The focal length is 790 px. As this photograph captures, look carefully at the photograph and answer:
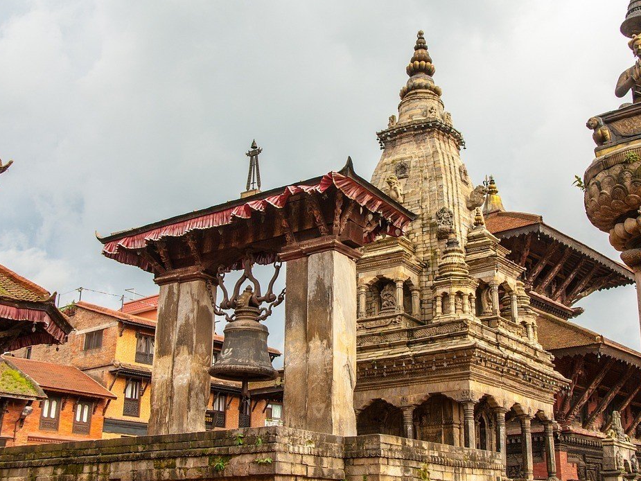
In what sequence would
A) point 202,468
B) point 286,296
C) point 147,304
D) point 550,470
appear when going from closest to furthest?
point 202,468, point 286,296, point 550,470, point 147,304

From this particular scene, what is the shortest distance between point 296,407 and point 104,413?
73.6 feet

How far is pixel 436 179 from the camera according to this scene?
28781mm

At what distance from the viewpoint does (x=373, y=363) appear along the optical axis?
25200 millimetres

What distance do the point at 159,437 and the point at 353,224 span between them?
4629 millimetres

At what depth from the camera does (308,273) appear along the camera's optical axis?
13.2 meters

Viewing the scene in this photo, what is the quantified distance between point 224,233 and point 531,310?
16.6 m

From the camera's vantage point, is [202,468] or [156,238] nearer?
[202,468]

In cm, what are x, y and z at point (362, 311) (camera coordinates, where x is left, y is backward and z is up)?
(-146, -2767, -249)

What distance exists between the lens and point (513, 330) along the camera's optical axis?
1051 inches

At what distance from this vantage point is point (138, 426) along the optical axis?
3427 cm

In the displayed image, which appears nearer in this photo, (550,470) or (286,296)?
(286,296)

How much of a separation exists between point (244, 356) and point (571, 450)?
65.1 ft

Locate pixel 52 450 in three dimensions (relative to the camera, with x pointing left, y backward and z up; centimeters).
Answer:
(424, -1287, -333)

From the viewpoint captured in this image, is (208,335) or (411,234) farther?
(411,234)

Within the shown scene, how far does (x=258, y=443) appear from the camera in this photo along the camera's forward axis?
34.2 ft

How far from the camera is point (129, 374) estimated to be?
34252mm

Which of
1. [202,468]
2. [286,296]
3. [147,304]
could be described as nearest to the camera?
[202,468]

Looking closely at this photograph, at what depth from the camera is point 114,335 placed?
34705 mm

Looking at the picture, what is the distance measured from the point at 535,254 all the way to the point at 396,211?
19.1 m

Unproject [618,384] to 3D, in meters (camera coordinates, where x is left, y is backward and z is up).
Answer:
(-11.86, -30.88, -5.74)

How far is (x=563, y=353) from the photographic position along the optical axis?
2821 cm

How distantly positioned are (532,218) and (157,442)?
21.8 m
